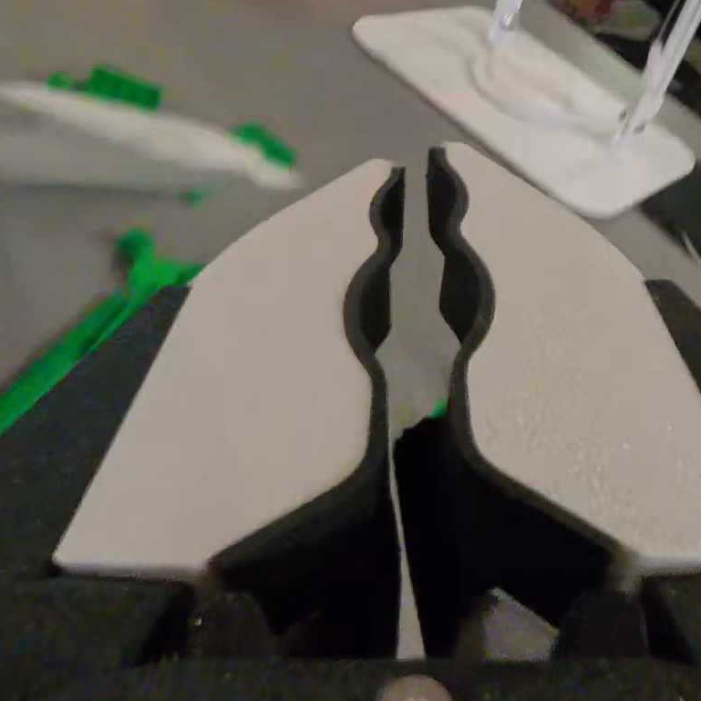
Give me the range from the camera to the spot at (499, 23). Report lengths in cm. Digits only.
50.6
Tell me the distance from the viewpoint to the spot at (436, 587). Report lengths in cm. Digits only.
24.0
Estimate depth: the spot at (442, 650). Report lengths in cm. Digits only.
23.1
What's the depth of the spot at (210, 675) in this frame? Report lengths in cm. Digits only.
5.9
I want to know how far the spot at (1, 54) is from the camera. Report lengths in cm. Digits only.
35.7
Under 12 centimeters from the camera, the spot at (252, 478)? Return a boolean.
true
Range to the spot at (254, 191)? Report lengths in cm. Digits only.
34.2
